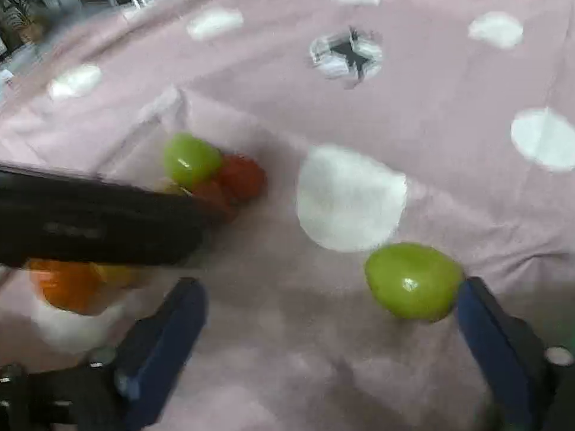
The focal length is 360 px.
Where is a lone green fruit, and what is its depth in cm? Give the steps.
Position in the image: (411, 281)
Edges: (396, 316), (424, 245)
Size in pixels = √((424 - 396)² + (316 - 245)²) = 76 px
Actual size ≈ 3.7 cm
Distance = focal length × actual size / size in pixels = 360 × 3.7 / 76 = 17.5 cm
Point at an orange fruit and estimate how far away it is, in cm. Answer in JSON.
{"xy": [64, 286], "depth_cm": 15.9}
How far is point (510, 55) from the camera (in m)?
0.339
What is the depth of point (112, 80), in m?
0.339
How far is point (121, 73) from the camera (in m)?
0.348
